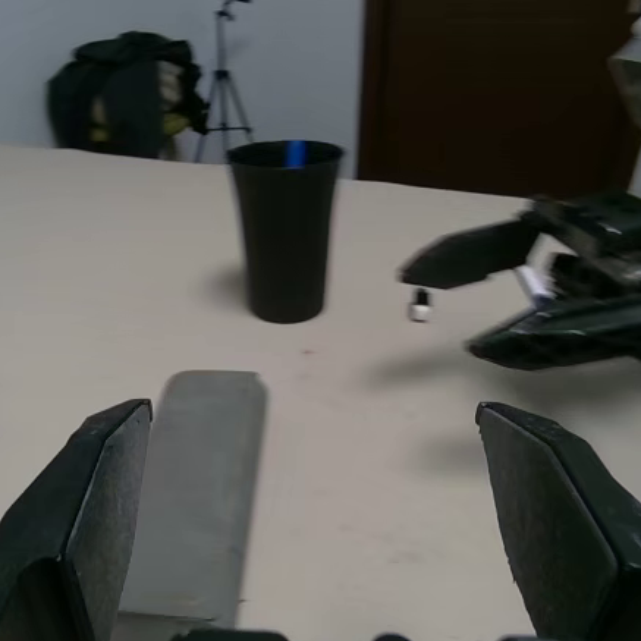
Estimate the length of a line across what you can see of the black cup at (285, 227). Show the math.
True span ≈ 13.4 cm
Opposite edges: (285, 141), (285, 321)
Span in pixels = 321 - 141 = 180 px
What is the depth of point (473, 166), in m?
2.00
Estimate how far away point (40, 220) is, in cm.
65.7
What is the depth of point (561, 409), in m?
0.33
